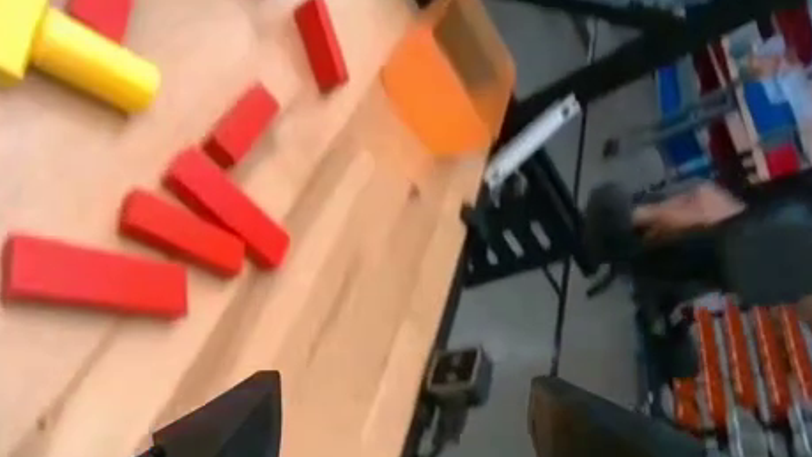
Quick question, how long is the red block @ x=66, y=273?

89 mm.

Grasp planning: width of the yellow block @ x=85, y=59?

29 mm.

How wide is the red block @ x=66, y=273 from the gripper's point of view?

29 mm.

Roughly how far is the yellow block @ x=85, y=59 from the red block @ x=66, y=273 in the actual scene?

116 mm.

